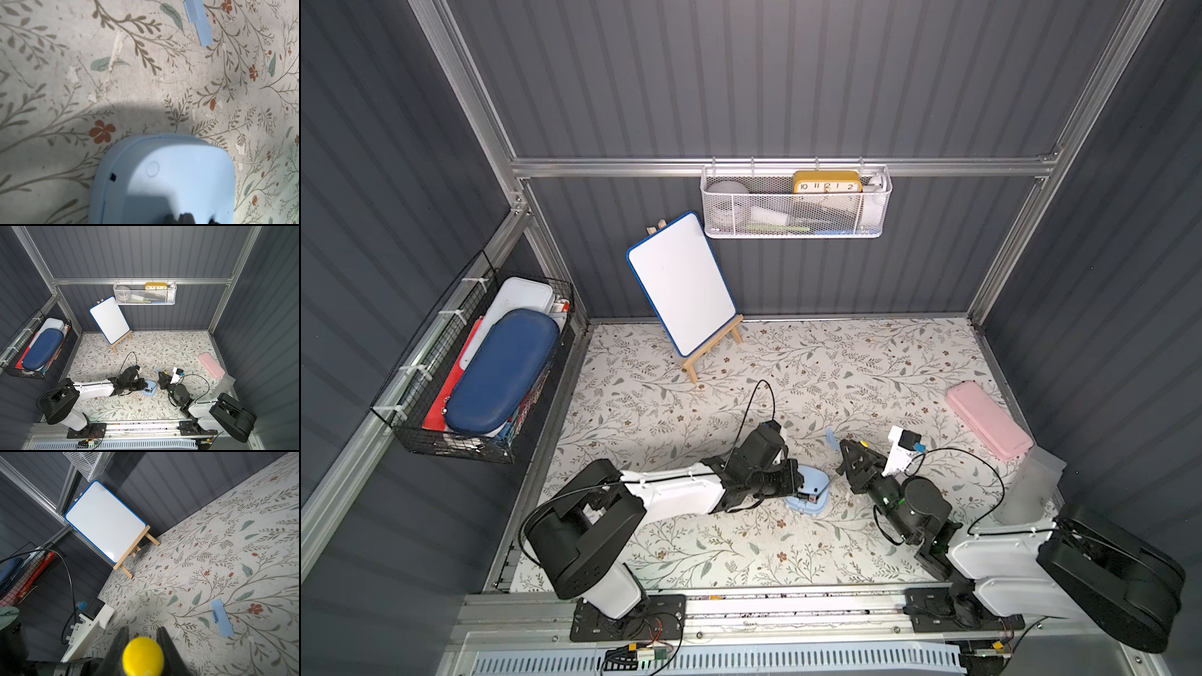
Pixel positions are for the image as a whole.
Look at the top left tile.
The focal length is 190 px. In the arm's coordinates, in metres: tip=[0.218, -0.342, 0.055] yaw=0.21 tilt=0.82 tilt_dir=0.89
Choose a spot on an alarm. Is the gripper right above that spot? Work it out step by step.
Alarm: pixel (163, 178)
Going straight down, the gripper lands at: (135, 197)
Gap right in the picture ~ -0.009 m, after correcting for the viewing angle (in raw pixels, the point is right of the landing spot)
Gap up in the picture ~ 0.022 m
Picture right, in the arm's axes = (cos(yaw), sin(yaw)) = (cos(0.21), sin(0.21)) = (0.978, 0.208)
Picture up, in the arm's axes = (-sin(yaw), cos(yaw)) = (-0.208, 0.978)
Move = gap right * picture right + gap up * picture up = -0.009 * (0.978, 0.208) + 0.022 * (-0.208, 0.978) = (-0.013, 0.020) m
Target = tip + move = (0.218, -0.342) + (-0.013, 0.020) = (0.205, -0.322) m
Length of the move = sqrt((-0.013)**2 + 0.020**2) = 0.024 m
Lined up (within 0.02 m)? 0.024 >= 0.02, so no
